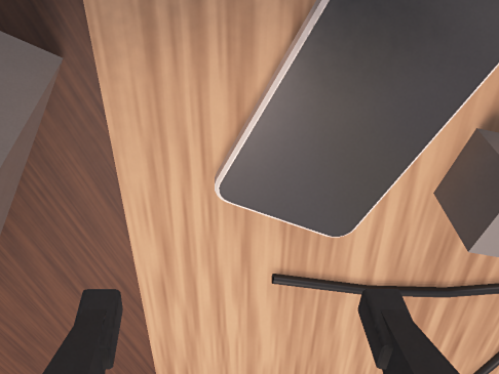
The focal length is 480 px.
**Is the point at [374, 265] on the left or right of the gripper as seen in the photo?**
right

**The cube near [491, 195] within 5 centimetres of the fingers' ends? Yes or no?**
No

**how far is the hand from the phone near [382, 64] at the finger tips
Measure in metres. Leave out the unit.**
0.108

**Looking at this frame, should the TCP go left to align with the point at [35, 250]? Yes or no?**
Yes

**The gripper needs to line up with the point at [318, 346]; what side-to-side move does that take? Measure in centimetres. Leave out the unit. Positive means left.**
-6.4

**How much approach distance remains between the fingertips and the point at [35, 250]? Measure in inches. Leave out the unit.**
3.9

